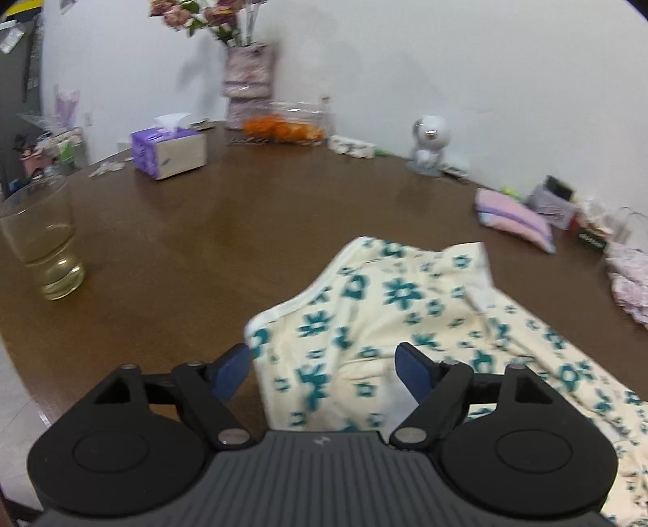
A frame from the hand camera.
What's the camera depth reading for the point at (x=92, y=317), in cm?
Answer:
22.5
So how far is the point at (x=460, y=277) from the point at (x=122, y=157), in cm?
Answer:
71.1
How far is the point at (x=338, y=185) from me, looking through this camera, in cm?
Answer:
49.8
what's the gap in depth from the point at (x=460, y=277) to the point at (x=233, y=194)
In cm, please.
Answer:
17.1
